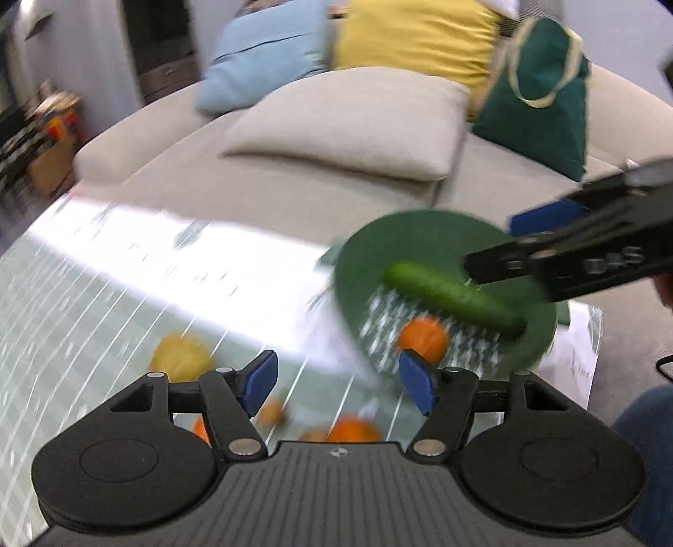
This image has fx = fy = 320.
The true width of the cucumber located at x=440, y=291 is 3.4 cm.
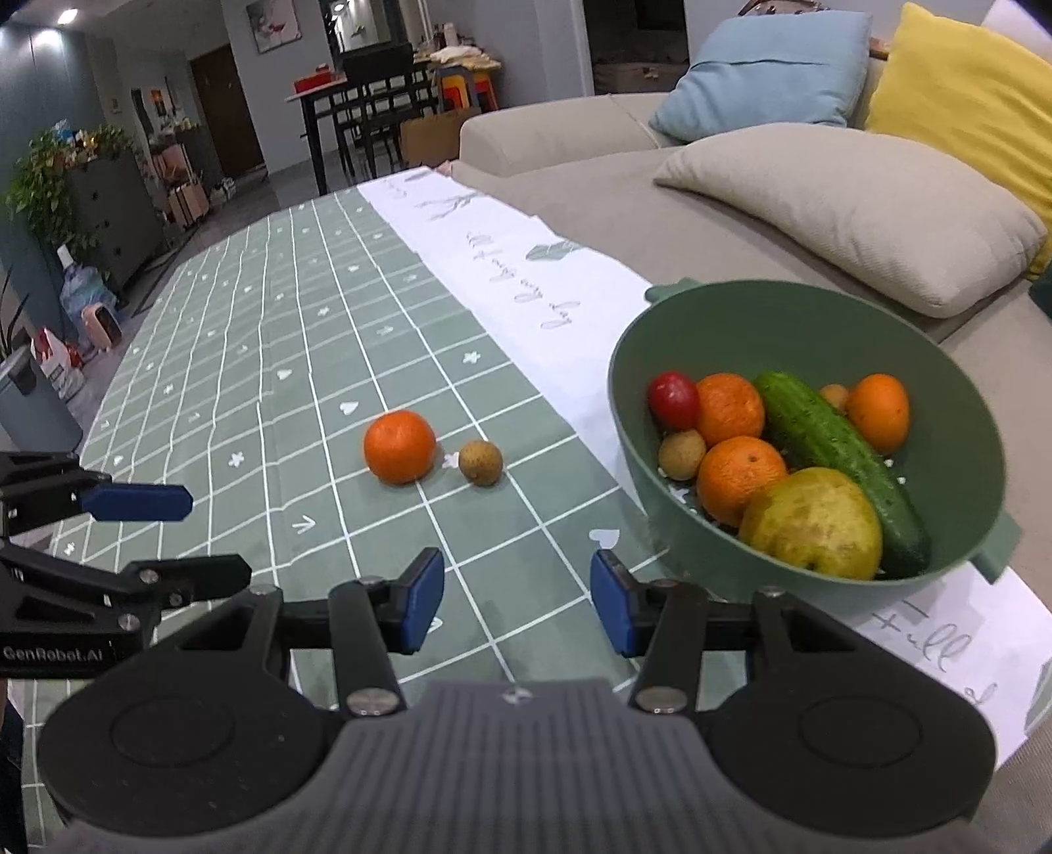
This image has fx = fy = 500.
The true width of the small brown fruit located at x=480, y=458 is 2.4 cm.
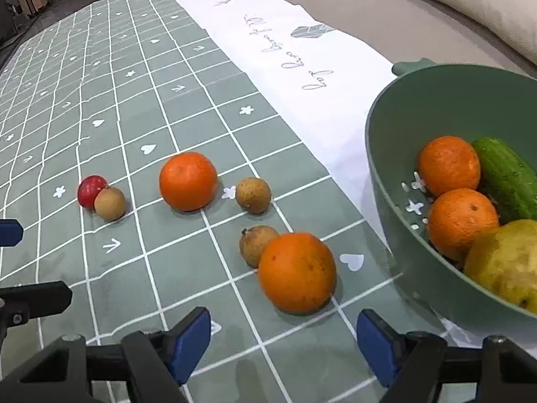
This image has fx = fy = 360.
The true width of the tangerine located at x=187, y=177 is 4.1 cm.
